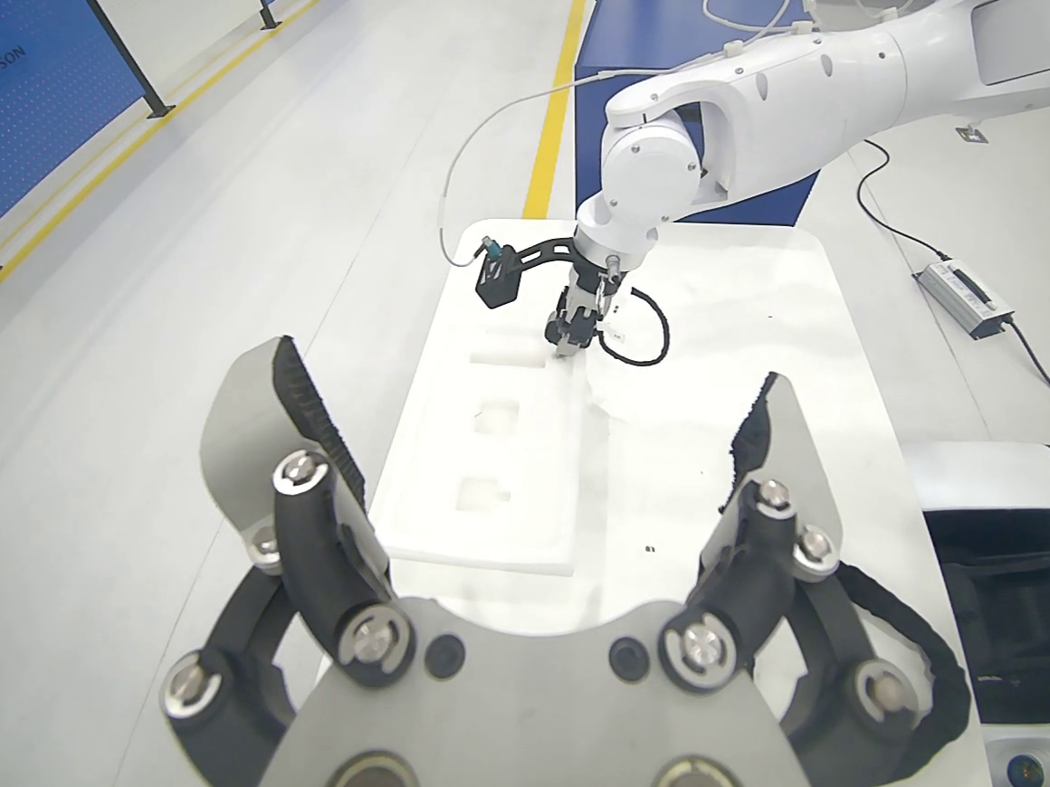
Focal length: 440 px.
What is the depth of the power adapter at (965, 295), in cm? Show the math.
Physical size ≈ 28.3 cm
Edge pixels: (933, 263), (1001, 331)
Size in pixels = √((1001 − 933)² + (331 − 263)²) = 96 px
Distance from the camera = focal length × physical size ÷ size in pixels = 440 × 28.3 ÷ 96 = 129.7 cm
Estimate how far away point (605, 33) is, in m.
0.728
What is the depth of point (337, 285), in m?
1.552
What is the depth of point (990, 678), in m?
0.574
